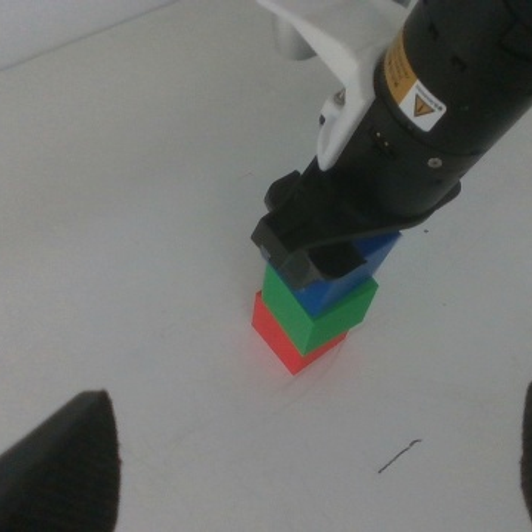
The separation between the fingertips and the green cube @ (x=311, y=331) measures 11.9 inches.
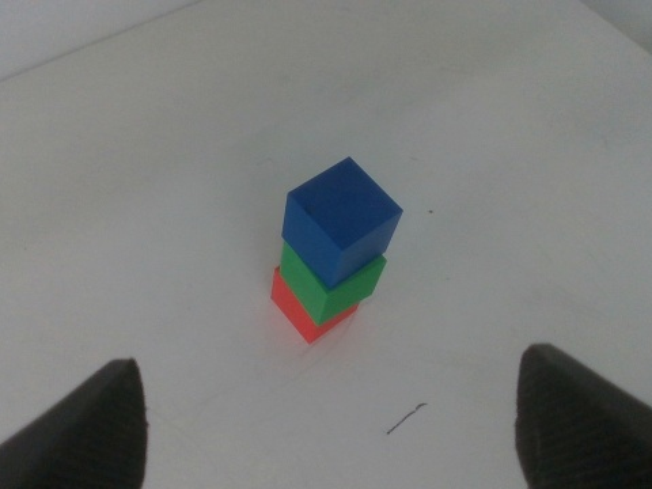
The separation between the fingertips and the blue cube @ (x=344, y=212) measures 10.4 inches.
